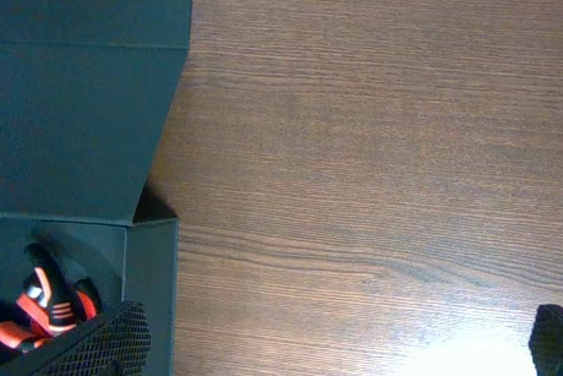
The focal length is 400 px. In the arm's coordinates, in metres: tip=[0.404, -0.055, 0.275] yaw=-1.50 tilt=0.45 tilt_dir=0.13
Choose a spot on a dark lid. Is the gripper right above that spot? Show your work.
Dark lid: pixel (61, 110)
Going straight down, the gripper lands at: (350, 222)
Error right in the picture: about -0.261 m
Error up in the picture: about 0.103 m
Picture right, in the arm's axes = (cos(yaw), sin(yaw)) = (cos(-1.50), sin(-1.50)) = (0.071, -0.997)
Picture up, in the arm's axes = (-sin(yaw), cos(yaw)) = (0.997, 0.071)
Move = error right * picture right + error up * picture up = -0.261 * (0.071, -0.997) + 0.103 * (0.997, 0.071) = (0.084, 0.268) m
Target = tip + move = (0.404, -0.055) + (0.084, 0.268) = (0.488, 0.213) m
Distance to move = sqrt(0.084^2 + 0.268^2) = 0.281 m
Lined up (within 0.02 m)? 0.281 >= 0.02, so no
